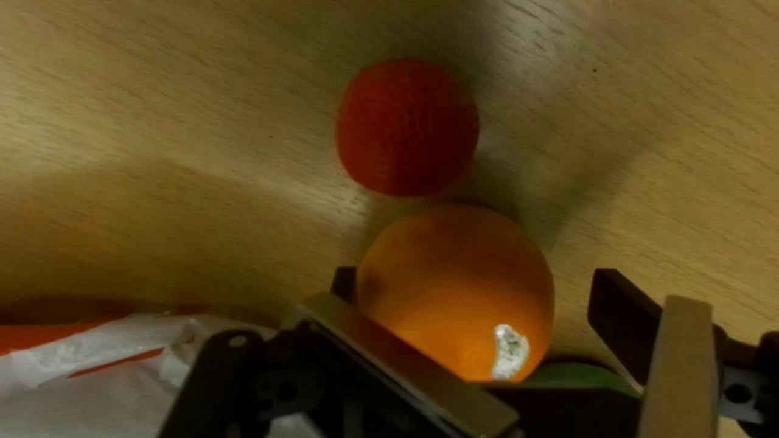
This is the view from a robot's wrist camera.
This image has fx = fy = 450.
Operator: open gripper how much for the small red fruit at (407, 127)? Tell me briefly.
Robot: Close to 4.4 cm.
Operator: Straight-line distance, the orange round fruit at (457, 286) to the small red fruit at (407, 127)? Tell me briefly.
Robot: Roughly 5.3 cm in a straight line.
